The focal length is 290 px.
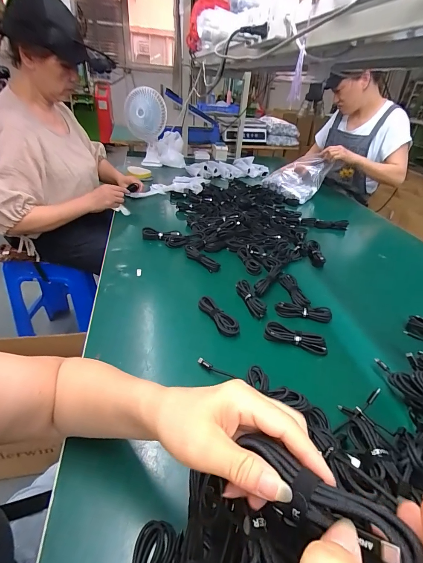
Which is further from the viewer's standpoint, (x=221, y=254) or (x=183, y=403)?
(x=221, y=254)

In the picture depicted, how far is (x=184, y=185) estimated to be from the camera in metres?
1.167

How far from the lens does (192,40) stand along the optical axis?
1304 millimetres

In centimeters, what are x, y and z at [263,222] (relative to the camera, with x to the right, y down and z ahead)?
(17.1, -19.2, 93.7)

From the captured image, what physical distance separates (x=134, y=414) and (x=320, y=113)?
2.267 ft

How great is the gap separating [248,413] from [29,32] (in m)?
1.027

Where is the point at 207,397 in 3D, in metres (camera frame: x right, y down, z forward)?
(-0.003, 0.085, 0.208)

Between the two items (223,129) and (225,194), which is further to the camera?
(223,129)

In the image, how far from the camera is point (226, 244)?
816 mm

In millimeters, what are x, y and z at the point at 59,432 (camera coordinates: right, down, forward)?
(-177, 175, 332)

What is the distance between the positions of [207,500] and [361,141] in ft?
4.744

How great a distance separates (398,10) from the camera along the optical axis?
0.859 feet

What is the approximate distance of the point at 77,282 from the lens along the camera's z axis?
114.1cm

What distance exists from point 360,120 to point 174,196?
92.8cm

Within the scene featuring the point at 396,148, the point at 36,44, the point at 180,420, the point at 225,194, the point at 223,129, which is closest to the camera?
the point at 180,420

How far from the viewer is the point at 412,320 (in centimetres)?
58.5

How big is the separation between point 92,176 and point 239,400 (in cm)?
105.1

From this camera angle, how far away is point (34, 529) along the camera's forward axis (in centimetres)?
43.5

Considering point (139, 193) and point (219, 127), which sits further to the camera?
point (219, 127)

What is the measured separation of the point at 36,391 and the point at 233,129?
1848mm

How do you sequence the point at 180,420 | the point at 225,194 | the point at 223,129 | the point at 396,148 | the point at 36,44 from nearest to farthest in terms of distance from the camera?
the point at 180,420 < the point at 36,44 < the point at 225,194 < the point at 396,148 < the point at 223,129

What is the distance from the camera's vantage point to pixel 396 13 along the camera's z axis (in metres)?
0.265

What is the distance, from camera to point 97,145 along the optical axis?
119.7cm
